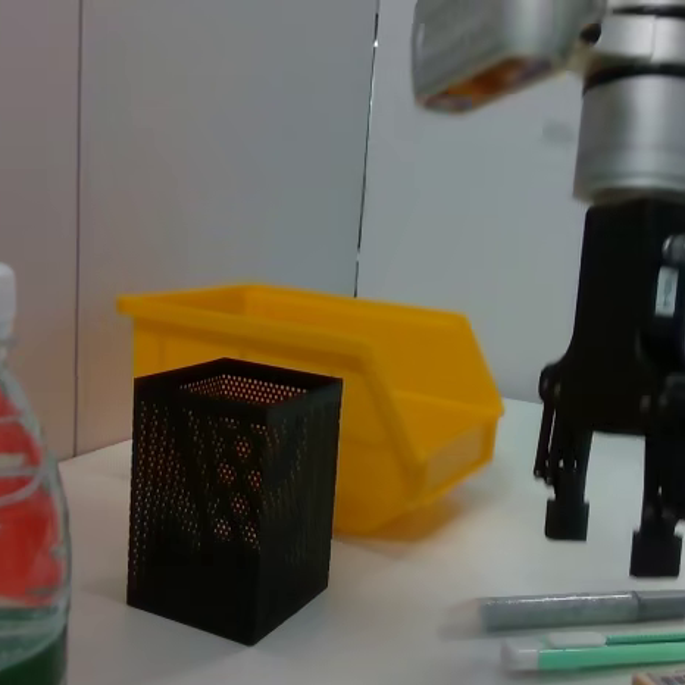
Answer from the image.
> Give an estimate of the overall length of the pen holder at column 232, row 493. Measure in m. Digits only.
0.13
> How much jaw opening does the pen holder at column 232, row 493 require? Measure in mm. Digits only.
95
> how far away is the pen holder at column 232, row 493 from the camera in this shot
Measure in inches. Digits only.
15
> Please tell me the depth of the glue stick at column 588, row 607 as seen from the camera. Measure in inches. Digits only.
17
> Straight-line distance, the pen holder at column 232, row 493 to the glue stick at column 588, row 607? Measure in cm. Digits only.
18
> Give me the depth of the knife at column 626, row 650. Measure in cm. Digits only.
40
